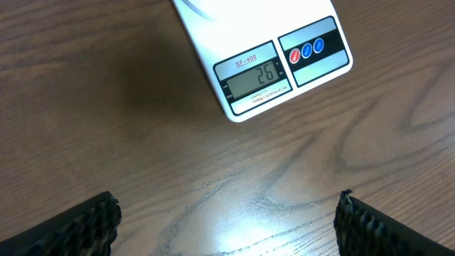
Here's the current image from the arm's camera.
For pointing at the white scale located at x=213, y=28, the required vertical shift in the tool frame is up.
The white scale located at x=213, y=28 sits 0.19 m from the gripper's fingertips.
